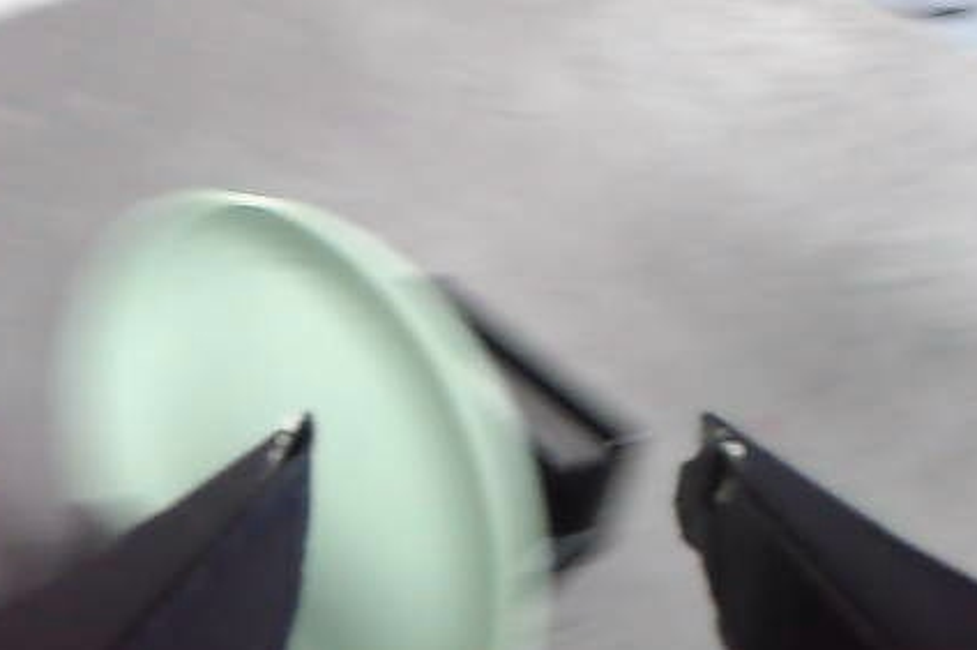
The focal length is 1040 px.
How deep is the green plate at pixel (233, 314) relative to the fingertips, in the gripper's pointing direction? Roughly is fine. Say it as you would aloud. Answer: twenty-two centimetres
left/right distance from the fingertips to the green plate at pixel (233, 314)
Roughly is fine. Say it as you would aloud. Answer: left: ten centimetres
